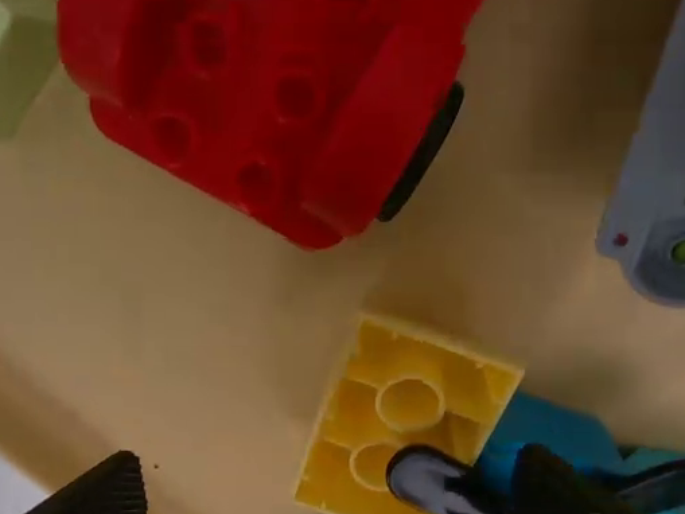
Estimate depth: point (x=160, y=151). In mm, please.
91 mm
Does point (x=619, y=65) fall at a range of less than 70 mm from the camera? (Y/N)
N
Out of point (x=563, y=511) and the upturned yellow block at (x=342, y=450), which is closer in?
point (x=563, y=511)
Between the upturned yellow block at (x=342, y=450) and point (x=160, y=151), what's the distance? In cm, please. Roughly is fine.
7 cm
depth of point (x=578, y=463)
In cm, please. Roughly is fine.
10 cm
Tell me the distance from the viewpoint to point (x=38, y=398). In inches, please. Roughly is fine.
6 in
